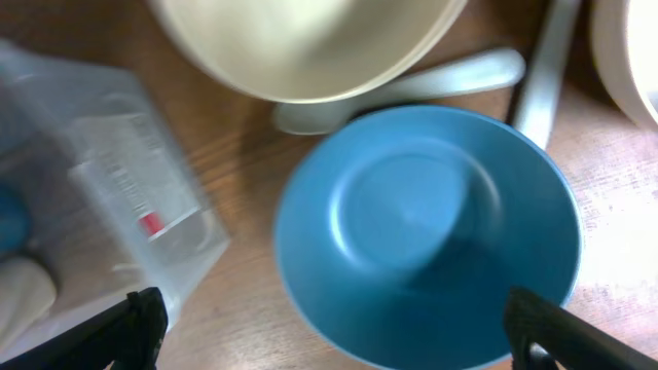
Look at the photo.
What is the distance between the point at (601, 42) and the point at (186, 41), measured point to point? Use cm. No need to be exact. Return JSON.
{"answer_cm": 22}
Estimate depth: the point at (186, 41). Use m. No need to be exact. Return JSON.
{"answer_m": 0.18}
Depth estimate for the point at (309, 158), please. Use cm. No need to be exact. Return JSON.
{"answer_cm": 19}
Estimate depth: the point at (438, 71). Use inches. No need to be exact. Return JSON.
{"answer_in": 9}
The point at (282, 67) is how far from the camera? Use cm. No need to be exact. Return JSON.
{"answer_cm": 22}
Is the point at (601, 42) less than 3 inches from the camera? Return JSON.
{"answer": false}
